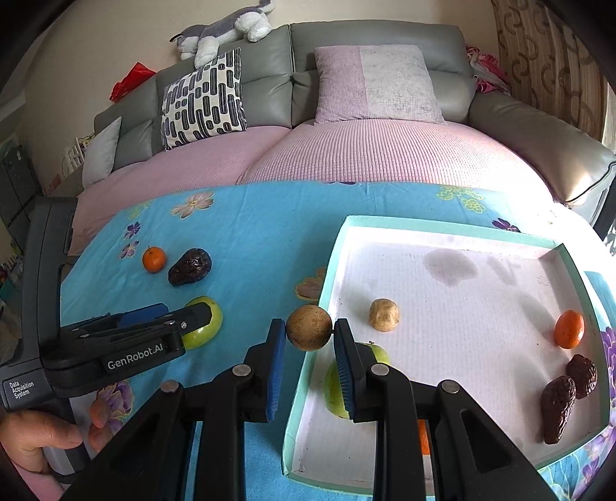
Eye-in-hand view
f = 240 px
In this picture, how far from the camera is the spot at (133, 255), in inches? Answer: 11.9in.
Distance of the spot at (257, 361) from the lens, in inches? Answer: 3.3in.
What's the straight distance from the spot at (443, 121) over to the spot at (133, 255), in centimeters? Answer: 84.1cm.
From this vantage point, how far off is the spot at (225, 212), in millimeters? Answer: 331mm.
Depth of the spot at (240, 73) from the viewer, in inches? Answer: 28.5in.
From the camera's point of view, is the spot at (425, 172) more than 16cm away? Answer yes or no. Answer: Yes.
